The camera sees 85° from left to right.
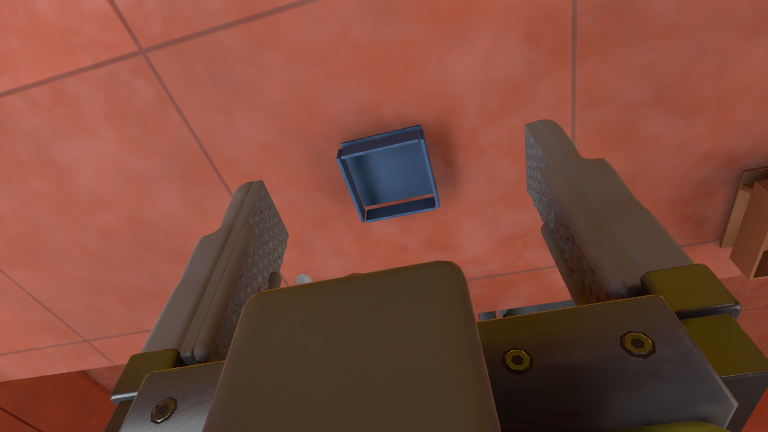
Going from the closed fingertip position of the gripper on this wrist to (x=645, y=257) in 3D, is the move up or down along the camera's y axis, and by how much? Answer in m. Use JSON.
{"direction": "down", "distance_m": 0.021}

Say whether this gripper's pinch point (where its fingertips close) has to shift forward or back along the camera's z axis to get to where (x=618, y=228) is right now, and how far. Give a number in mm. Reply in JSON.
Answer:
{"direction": "back", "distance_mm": 63}

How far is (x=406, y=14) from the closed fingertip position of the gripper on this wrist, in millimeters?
178

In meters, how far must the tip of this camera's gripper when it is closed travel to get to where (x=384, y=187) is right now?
0.21

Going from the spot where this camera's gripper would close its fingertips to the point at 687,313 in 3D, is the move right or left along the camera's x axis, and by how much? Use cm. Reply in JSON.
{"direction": "right", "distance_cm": 4.9}

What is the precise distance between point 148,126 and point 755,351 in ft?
1.27

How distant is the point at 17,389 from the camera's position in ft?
5.88

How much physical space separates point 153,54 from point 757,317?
2231 mm

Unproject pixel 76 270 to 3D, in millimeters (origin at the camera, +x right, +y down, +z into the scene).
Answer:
(-335, 59, 458)

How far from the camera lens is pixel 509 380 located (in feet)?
0.21

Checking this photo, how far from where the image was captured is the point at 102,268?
1.492 feet

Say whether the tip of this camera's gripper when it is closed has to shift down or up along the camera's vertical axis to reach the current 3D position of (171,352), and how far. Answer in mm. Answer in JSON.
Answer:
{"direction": "down", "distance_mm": 43}

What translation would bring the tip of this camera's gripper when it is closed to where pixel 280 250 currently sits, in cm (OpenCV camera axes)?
(-4.3, 2.5, 0.1)

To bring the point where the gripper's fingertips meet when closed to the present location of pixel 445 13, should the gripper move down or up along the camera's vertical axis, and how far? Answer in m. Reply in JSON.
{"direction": "up", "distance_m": 0.125}

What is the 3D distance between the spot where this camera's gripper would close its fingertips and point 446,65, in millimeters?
182

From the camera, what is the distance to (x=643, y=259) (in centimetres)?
8.6

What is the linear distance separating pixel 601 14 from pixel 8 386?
7.952ft

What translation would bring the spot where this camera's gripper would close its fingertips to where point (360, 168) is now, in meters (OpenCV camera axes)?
(-0.025, -0.029, 0.201)

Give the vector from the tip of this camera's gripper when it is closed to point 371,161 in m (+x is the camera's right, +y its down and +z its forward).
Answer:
(-0.015, -0.034, 0.197)

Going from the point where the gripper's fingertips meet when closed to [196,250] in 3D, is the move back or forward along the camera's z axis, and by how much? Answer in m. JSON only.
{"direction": "back", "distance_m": 0.030}
